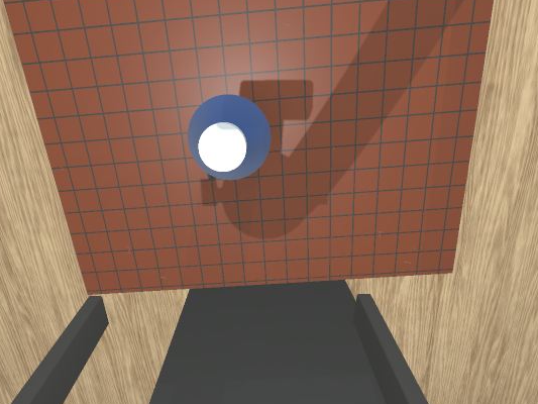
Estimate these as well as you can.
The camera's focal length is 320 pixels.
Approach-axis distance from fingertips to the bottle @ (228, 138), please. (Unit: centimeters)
10.8 centimeters.
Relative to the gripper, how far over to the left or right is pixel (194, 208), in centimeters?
Left by 6.6 centimeters.
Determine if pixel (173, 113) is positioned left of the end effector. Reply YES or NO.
YES.
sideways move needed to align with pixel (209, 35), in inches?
Left by 1.5 inches.
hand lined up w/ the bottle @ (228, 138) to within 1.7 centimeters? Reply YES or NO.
NO.
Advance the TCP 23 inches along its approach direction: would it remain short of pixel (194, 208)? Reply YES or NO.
NO.
